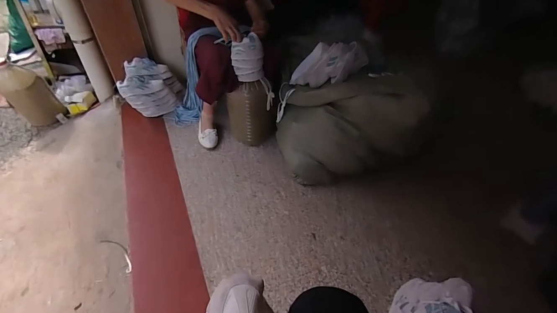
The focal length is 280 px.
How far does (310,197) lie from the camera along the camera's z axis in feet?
3.810

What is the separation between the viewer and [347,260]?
3.166 feet

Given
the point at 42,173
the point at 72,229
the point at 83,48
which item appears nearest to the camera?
the point at 72,229

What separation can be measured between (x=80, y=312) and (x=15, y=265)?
0.361 meters

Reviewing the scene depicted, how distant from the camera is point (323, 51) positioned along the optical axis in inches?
44.66

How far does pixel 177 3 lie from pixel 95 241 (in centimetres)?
93.1

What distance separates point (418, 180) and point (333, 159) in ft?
1.097

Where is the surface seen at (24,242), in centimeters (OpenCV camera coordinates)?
(-95.4, 32.2, 106.8)

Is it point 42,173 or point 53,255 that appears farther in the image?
point 42,173

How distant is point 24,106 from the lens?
1.475 m

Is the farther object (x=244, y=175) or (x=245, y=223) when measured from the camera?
(x=244, y=175)

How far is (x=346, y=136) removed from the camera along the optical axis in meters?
1.071

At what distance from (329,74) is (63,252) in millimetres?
1189

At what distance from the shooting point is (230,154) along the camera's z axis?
1.336 m

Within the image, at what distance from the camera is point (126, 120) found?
1.471 meters

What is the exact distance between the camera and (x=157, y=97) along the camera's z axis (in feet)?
4.979

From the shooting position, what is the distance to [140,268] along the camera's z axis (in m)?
0.923

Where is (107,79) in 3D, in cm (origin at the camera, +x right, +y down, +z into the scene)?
(-97.1, -43.5, 160.9)

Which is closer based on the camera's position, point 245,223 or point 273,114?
point 245,223

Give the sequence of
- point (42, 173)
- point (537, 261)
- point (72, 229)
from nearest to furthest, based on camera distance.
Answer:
point (537, 261)
point (72, 229)
point (42, 173)

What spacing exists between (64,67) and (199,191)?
4.362 ft

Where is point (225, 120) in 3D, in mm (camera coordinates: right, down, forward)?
(-274, -184, 1456)

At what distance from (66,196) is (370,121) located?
126.7cm
